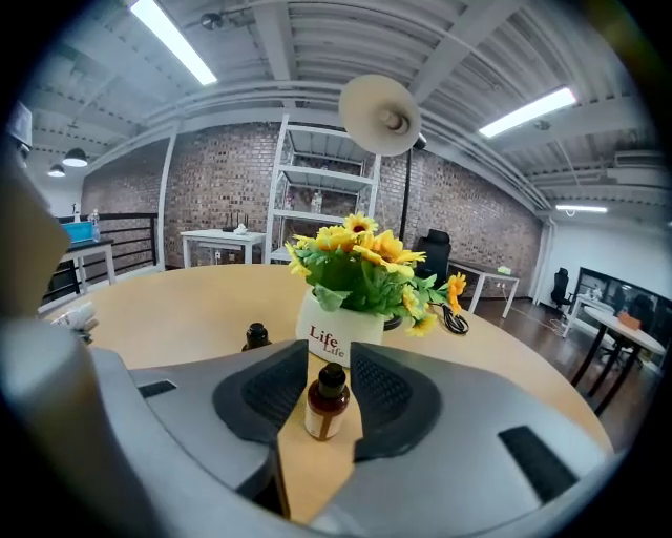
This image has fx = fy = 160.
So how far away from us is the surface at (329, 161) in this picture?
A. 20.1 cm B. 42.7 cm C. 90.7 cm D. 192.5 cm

D.

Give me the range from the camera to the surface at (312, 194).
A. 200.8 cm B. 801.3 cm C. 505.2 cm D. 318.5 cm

A.

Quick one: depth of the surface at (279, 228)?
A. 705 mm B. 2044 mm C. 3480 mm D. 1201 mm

B.

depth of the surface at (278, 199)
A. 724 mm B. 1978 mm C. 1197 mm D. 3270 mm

B.

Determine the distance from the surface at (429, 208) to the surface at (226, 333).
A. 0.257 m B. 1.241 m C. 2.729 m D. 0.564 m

C.

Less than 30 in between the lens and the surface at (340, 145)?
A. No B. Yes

A.

